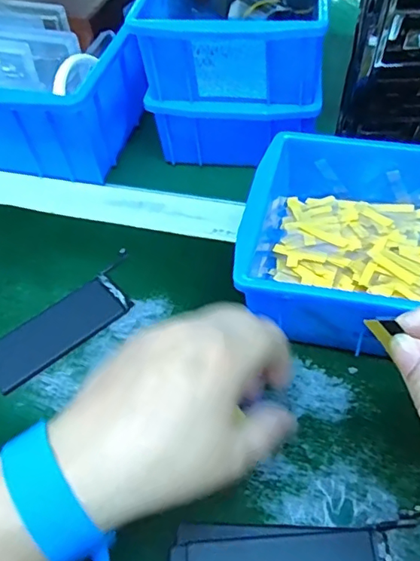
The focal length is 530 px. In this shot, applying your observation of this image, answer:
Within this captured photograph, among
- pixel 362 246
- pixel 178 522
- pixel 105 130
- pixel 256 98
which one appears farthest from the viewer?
pixel 105 130

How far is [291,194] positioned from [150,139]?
0.523ft

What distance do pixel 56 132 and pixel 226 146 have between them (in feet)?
0.43

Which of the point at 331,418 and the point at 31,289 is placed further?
the point at 31,289

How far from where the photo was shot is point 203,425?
0.21 m

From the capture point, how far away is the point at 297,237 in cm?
35.0

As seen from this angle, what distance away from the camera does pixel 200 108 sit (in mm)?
398

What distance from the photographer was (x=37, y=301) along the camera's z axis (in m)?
0.37

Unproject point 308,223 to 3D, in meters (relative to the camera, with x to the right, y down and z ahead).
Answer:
(0.068, -0.039, 0.361)

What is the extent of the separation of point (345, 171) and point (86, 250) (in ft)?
0.64

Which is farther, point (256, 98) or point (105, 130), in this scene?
point (105, 130)

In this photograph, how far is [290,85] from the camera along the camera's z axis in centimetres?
37.3

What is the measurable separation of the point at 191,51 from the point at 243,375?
242 mm

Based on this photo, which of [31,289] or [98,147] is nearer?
[31,289]

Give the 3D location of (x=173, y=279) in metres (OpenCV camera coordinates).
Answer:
(-0.026, -0.001, 0.378)

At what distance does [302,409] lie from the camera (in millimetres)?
302

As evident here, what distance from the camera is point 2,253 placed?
39.9 centimetres

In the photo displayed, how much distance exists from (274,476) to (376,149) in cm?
21.7

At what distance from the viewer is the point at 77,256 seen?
1.281 feet

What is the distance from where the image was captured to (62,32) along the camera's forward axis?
458 mm

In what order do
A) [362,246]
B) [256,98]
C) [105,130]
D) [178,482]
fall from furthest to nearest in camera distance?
[105,130] → [256,98] → [362,246] → [178,482]

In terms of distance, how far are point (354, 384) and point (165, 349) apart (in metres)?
0.13

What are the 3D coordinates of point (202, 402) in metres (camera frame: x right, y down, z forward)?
(-0.003, 0.049, 0.214)
